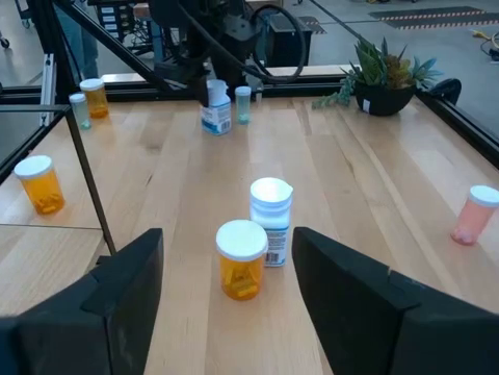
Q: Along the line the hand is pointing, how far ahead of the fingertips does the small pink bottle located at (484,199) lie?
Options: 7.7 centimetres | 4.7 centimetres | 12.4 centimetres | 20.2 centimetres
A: 20.2 centimetres
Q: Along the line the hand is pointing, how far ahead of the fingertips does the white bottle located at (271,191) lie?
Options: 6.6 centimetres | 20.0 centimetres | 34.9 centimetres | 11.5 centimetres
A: 20.0 centimetres
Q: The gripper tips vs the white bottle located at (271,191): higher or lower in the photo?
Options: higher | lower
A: lower
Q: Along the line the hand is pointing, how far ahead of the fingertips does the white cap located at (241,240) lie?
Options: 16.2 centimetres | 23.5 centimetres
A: 16.2 centimetres
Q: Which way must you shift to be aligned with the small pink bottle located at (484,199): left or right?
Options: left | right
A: right
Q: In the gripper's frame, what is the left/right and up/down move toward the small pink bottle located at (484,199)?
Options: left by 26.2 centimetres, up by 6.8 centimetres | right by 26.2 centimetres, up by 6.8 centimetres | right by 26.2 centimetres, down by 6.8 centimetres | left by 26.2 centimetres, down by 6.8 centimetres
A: right by 26.2 centimetres, down by 6.8 centimetres
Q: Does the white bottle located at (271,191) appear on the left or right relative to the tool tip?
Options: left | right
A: right
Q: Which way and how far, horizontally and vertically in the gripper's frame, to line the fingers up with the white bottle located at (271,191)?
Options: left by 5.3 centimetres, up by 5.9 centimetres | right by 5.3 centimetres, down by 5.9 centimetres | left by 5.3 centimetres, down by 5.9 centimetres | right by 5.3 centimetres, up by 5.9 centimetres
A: right by 5.3 centimetres, down by 5.9 centimetres
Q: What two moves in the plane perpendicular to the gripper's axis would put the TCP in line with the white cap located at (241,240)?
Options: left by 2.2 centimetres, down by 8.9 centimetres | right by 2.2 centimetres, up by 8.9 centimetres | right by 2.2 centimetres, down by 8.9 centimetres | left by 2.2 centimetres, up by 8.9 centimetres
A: right by 2.2 centimetres, down by 8.9 centimetres
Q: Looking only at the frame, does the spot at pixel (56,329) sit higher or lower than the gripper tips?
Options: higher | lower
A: lower
